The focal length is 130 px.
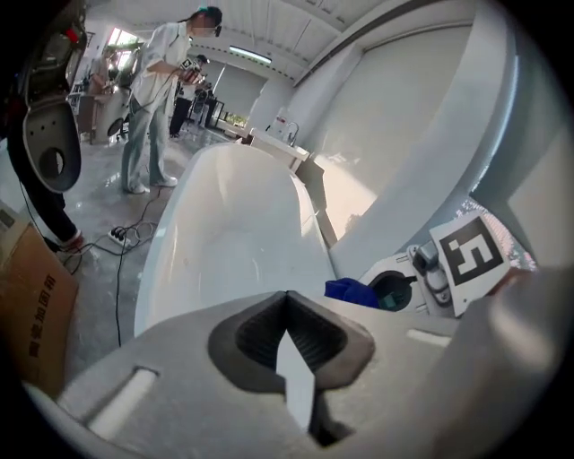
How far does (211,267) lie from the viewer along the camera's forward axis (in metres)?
0.691

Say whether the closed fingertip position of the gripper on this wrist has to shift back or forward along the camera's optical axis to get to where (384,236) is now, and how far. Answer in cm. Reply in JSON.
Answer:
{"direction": "forward", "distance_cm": 30.6}

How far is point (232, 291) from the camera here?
0.662 m

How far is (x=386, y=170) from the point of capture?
58.2 centimetres

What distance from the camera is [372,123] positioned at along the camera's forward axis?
0.699m

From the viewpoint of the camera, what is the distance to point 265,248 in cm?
90.3

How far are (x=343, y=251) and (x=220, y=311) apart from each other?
0.579 meters

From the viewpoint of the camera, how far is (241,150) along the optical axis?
80.4 cm

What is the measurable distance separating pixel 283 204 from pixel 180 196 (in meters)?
0.605

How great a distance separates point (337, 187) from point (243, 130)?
13.586ft

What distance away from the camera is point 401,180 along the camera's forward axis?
0.372 metres

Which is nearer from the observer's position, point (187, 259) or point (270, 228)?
point (187, 259)

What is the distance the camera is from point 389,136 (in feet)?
1.890

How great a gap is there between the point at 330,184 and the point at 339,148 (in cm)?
33.5

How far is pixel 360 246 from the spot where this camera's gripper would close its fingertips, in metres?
0.482

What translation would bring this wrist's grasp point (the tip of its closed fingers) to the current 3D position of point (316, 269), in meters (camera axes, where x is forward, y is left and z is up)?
(0.512, -0.134, -0.145)

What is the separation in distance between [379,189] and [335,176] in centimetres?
39.8

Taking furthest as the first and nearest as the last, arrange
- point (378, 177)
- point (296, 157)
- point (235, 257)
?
point (296, 157), point (235, 257), point (378, 177)

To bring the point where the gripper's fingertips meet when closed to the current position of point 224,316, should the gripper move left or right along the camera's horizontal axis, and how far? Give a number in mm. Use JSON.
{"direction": "left", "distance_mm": 41}

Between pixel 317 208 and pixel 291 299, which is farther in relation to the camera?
pixel 317 208

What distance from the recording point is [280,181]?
35.90 inches

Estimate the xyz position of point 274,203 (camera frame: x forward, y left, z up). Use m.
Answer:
(0.898, 0.078, 0.162)

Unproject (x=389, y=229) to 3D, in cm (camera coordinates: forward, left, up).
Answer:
(40.0, -35.6, -0.7)

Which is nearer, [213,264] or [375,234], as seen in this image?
[375,234]

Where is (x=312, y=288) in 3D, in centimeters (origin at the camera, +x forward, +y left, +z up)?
(59.6, -12.2, -28.3)

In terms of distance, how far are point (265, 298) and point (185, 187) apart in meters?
0.546

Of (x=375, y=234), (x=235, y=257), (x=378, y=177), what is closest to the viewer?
(x=375, y=234)
